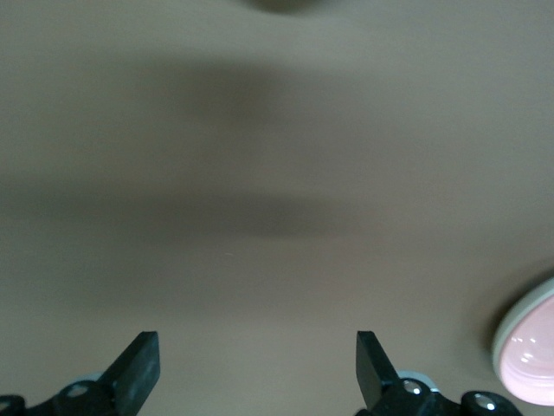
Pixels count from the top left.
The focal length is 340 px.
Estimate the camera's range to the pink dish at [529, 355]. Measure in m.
Roughly 0.384 m.
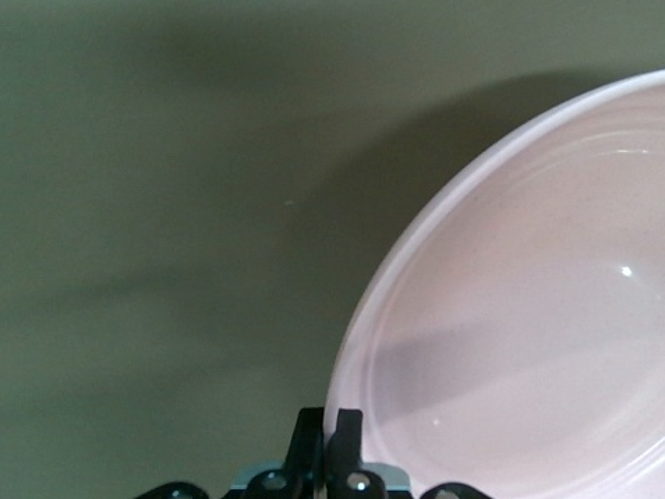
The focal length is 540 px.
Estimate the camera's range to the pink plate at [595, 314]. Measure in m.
Roughly 0.177 m.
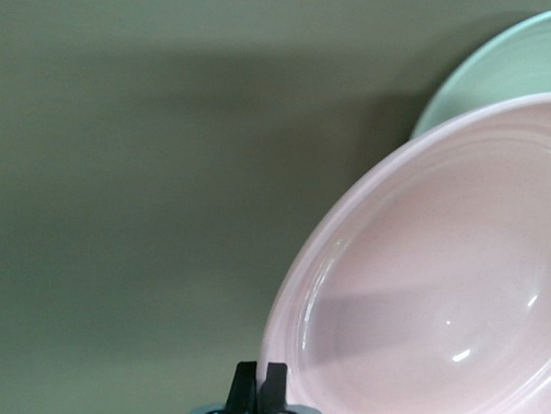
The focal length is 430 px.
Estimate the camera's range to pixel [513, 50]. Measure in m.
Roughly 0.239 m.
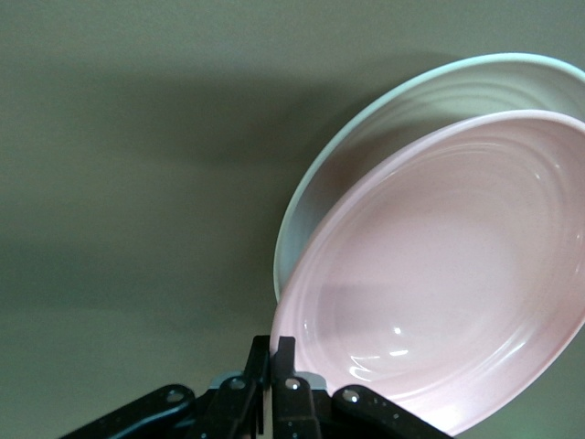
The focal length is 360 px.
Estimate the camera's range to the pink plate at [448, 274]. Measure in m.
Roughly 0.180 m.
